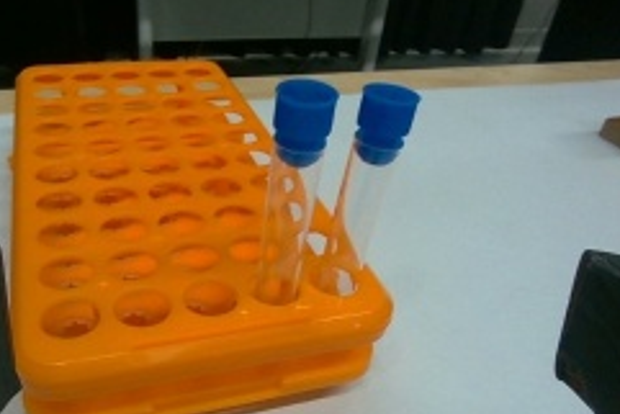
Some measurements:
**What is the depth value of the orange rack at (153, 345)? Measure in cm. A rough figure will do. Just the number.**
17

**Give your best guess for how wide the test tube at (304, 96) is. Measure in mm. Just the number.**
13

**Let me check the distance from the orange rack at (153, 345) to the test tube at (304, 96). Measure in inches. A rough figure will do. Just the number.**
3

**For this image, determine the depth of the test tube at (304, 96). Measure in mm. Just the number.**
143

